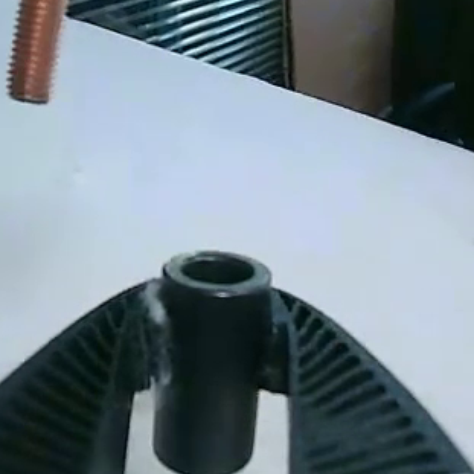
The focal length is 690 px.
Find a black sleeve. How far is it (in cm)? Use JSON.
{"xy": [209, 383], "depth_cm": 12.0}
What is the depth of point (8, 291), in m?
0.33
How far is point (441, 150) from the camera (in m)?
0.47
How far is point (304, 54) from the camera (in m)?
1.36
